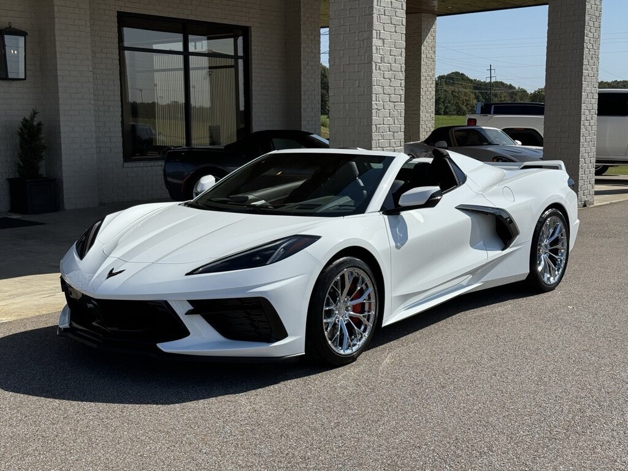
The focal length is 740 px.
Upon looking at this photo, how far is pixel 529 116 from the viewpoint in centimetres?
2309

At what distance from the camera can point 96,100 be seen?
13.7 meters

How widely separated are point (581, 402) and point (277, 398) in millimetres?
1700

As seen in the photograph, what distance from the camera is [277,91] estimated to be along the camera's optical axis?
679 inches

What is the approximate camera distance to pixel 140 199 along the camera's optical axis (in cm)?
1441

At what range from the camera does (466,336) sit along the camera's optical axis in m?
5.45

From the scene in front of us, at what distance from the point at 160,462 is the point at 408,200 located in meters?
2.55

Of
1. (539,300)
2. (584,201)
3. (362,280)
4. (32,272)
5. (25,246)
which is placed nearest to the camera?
(362,280)

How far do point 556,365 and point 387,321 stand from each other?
3.69 ft

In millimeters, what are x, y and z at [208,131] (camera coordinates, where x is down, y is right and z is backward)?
(-2278, -2305, -16281)

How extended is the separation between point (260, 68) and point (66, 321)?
12.8 m

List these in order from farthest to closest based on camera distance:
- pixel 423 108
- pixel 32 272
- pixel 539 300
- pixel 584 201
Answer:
pixel 423 108, pixel 584 201, pixel 32 272, pixel 539 300

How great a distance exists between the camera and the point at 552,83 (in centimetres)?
1406

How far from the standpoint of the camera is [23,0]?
12.4 metres

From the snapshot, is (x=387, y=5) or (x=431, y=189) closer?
(x=431, y=189)

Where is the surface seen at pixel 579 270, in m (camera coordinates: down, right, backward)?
(0.37, 2.80, -7.83)

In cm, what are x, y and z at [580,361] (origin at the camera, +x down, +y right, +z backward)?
(82, 174, -485)

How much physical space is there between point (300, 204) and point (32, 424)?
2.25 meters

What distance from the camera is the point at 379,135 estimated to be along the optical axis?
9.01 metres

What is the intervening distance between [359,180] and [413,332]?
121cm

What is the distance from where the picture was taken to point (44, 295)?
22.2ft

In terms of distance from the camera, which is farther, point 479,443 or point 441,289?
point 441,289
